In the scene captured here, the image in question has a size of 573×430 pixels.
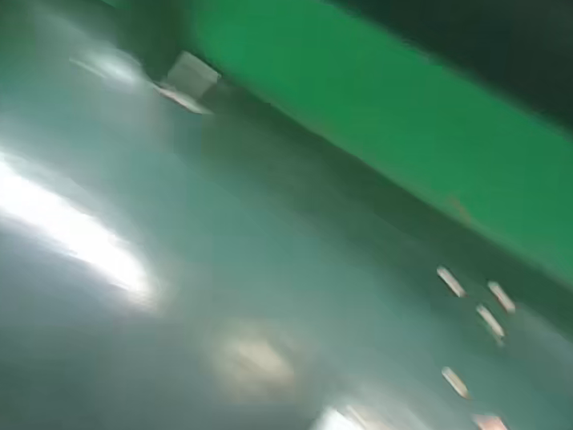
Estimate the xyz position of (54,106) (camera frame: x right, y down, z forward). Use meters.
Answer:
(-0.251, -0.117, 0.550)

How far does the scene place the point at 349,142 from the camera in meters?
0.560

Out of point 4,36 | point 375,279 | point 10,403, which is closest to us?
point 10,403

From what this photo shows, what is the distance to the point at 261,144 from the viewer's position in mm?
465

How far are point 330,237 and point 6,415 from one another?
0.289m

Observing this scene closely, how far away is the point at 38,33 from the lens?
53.1 centimetres

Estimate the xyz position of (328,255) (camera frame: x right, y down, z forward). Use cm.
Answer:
(3.9, 3.7, 46.1)

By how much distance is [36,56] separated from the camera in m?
0.536

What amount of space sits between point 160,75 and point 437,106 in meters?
0.284

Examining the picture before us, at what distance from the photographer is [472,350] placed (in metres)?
0.391

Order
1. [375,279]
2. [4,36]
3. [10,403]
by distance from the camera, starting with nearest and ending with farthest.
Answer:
[10,403], [375,279], [4,36]

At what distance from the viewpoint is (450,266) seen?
1.334 feet

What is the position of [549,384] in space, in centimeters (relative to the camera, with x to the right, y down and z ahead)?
(18.8, 12.1, 36.3)

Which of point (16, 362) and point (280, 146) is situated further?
point (280, 146)

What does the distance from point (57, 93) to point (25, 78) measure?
1.32 inches

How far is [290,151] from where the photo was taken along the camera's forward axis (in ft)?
1.505

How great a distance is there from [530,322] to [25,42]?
21.50 inches

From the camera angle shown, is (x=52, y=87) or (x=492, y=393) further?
(x=52, y=87)

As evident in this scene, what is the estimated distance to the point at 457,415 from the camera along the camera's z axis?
1.286 feet

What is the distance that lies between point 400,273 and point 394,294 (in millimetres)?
20

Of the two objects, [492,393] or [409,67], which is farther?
[409,67]

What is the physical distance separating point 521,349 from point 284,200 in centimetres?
23.0

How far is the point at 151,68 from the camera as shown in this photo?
0.446 meters
